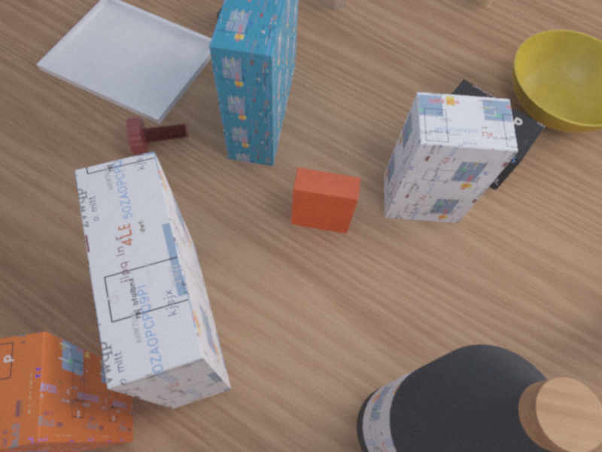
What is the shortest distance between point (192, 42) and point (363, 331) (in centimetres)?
48.2

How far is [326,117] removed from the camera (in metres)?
0.644

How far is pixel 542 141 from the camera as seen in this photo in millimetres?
645

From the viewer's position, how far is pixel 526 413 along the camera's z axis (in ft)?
0.678

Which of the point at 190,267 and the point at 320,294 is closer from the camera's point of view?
the point at 190,267

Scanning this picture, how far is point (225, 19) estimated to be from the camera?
0.449 metres

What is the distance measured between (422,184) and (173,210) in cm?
26.7

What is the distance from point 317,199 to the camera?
0.503 metres

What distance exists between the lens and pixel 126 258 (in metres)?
0.330

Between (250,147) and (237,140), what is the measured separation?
0.060ft

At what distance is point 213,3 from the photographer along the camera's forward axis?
0.727 meters

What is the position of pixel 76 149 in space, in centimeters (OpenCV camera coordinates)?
(-29.2, -9.9, 60.4)

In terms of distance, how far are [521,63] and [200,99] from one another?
0.458 meters

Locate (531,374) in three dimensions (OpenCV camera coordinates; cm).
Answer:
(11.9, 7.7, 24.0)

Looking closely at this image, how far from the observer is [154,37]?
0.687m

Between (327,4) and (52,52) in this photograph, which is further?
(327,4)

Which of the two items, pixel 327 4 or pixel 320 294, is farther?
pixel 327 4
